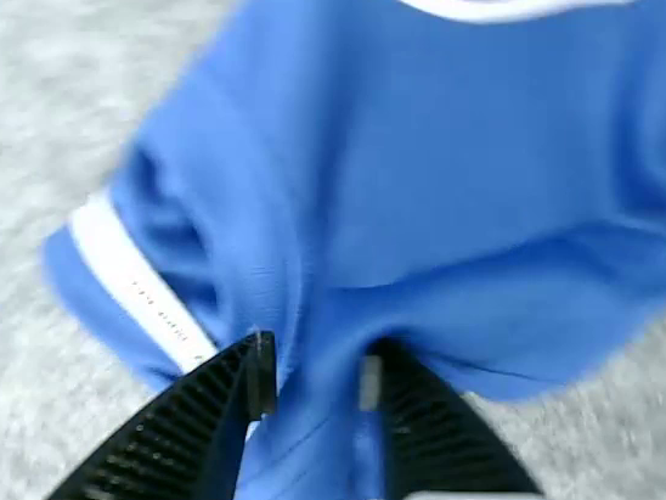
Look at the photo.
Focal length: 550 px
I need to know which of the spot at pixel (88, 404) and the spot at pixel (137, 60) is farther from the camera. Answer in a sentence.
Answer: From the camera's viewpoint, the farther of the spot at pixel (88, 404) and the spot at pixel (137, 60) is the spot at pixel (88, 404).
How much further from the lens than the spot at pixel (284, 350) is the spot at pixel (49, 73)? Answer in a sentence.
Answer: From the viewpoint, the spot at pixel (49, 73) is farther than the spot at pixel (284, 350) by approximately 4.7 cm.
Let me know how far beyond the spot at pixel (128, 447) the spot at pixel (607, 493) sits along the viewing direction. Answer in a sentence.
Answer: The spot at pixel (607, 493) is more remote from the camera than the spot at pixel (128, 447) by 9.6 cm.
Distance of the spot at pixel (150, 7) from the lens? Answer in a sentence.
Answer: The spot at pixel (150, 7) has a depth from the camera of 17.5 cm.
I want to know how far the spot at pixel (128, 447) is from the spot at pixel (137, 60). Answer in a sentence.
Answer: The spot at pixel (128, 447) and the spot at pixel (137, 60) sit about 13.5 cm from each other.
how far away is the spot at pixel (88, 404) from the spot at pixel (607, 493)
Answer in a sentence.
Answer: The spot at pixel (607, 493) and the spot at pixel (88, 404) sit about 20.0 cm from each other.
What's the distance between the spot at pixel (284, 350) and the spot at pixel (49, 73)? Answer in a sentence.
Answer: A straight line from the spot at pixel (284, 350) to the spot at pixel (49, 73) would be 13.2 cm long.
